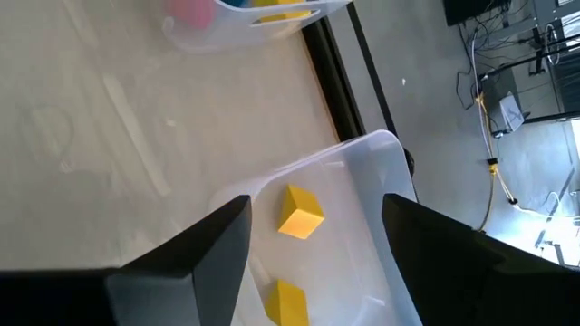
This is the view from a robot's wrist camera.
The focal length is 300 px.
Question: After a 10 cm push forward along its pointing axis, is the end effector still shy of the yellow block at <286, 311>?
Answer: no

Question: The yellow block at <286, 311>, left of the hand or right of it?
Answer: left

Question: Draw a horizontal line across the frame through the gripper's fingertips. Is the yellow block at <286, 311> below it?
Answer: yes

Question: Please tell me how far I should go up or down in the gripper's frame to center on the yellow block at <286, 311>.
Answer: down 13.4 cm

